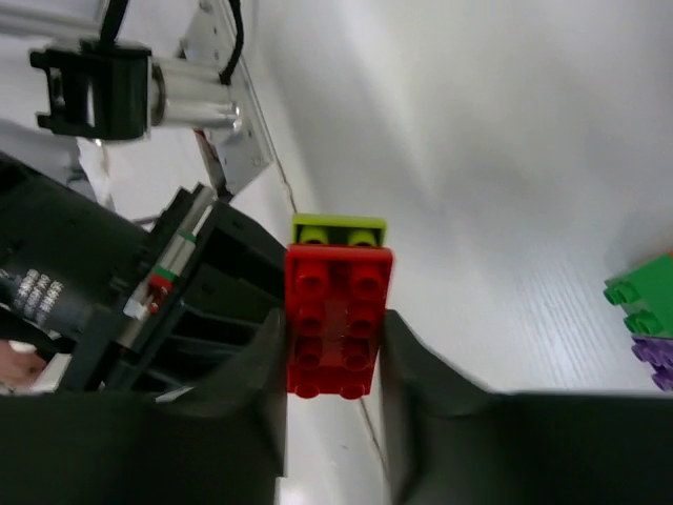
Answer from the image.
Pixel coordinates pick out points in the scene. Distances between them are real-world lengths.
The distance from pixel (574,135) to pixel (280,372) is twenty-one centimetres.
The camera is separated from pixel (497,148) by twenty-five centimetres.
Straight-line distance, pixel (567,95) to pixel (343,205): nineteen centimetres.
